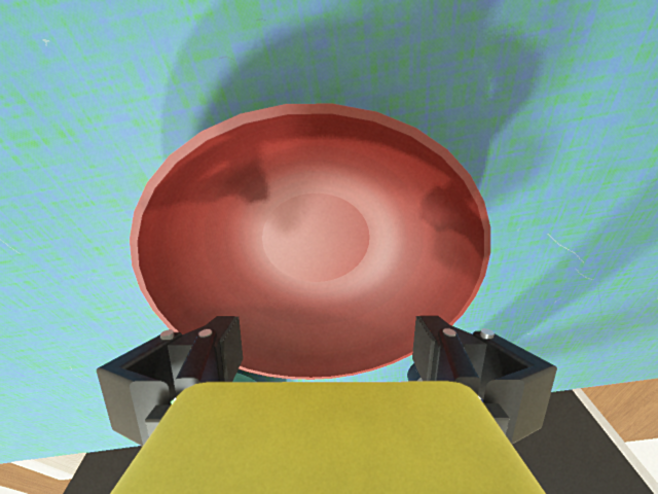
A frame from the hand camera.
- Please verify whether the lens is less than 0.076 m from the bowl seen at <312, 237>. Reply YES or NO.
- NO
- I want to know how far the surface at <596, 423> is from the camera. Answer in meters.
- 0.467 m
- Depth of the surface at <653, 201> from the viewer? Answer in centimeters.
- 17.2 cm
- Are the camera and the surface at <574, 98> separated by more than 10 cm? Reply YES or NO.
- YES
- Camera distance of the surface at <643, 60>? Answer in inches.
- 4.9 in
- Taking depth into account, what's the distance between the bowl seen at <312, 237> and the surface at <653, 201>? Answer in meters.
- 0.228 m
